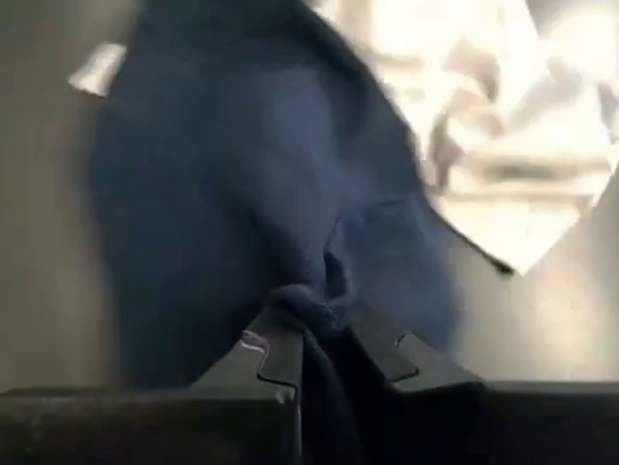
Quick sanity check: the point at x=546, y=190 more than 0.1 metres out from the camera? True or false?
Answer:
true
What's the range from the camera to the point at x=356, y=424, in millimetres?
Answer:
75 millimetres
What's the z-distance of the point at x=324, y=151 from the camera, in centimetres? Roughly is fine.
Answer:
22 centimetres
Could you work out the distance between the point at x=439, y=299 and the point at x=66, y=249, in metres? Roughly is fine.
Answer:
0.20 metres
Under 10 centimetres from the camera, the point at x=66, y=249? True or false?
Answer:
false
